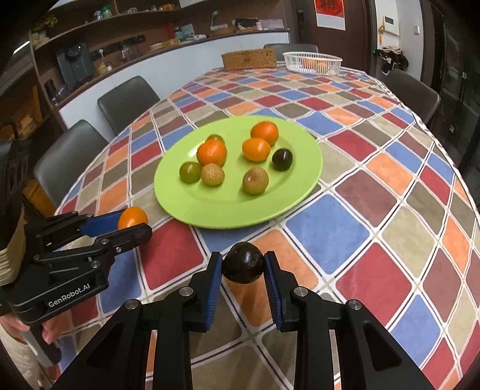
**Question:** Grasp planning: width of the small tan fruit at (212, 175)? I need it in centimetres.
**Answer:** about 2.7 centimetres

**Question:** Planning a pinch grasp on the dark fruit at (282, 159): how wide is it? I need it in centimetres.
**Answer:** about 2.5 centimetres

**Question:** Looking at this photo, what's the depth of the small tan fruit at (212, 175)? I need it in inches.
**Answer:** about 8.0 inches

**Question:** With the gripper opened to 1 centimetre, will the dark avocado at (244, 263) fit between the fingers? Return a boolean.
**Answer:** false

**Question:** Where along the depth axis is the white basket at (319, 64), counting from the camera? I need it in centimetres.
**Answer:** about 51.0 centimetres

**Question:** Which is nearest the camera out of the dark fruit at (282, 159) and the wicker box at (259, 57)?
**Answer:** the dark fruit

